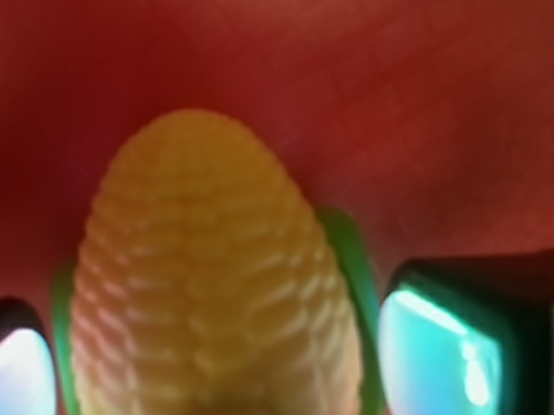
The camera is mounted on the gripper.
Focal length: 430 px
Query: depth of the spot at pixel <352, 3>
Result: 6.6 centimetres
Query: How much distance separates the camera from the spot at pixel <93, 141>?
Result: 6.6 centimetres
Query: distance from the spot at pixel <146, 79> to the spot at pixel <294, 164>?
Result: 3.0 centimetres
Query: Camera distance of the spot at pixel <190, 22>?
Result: 6.1 centimetres
